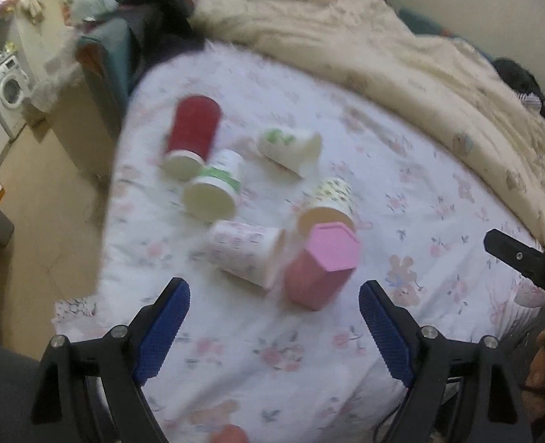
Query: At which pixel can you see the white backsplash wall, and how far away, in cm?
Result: not in this picture
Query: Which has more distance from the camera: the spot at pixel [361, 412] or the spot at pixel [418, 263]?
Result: spot at pixel [418, 263]
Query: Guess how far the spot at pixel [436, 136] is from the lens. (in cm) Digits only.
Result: 41.8
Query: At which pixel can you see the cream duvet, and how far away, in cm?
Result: [429, 71], 52.1 cm
